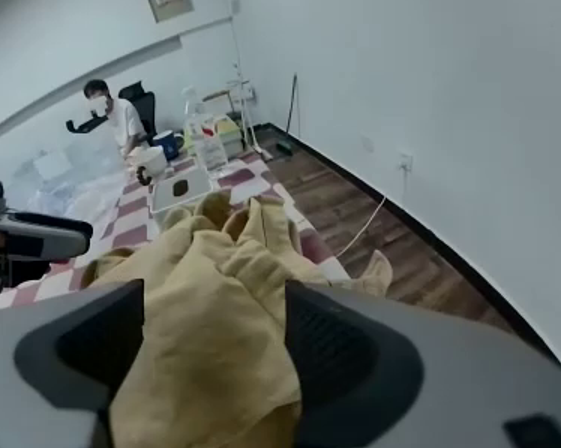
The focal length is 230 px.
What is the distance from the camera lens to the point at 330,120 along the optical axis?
1.535 metres

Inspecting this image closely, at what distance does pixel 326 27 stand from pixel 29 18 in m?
3.141

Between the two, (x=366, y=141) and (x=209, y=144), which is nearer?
(x=209, y=144)

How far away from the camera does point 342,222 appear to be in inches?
56.43

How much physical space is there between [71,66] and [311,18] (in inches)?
101.85

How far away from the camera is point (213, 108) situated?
225.0 centimetres

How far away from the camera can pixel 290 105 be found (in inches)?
77.05

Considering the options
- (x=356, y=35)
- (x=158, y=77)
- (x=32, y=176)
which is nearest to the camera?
(x=32, y=176)

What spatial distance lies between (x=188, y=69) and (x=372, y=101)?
7.026ft

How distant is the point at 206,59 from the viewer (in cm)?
205.9

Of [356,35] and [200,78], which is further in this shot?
[200,78]

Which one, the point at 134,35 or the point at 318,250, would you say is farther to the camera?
the point at 134,35

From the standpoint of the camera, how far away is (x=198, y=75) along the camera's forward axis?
2.146 meters

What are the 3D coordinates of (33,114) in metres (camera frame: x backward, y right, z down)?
(-1.505, -3.001, -1.249)

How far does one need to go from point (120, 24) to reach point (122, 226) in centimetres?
264.2

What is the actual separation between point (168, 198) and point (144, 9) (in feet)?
8.804

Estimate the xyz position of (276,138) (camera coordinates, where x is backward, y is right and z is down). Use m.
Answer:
(-2.474, -0.013, -0.953)

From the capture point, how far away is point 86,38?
51.32 inches

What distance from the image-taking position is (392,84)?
939 mm

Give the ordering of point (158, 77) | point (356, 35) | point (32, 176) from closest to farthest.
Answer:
point (32, 176)
point (356, 35)
point (158, 77)

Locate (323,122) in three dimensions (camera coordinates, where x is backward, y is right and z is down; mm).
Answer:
(-1633, 349, -743)

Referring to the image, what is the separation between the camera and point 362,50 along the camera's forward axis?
95.4cm

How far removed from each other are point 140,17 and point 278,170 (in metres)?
2.248
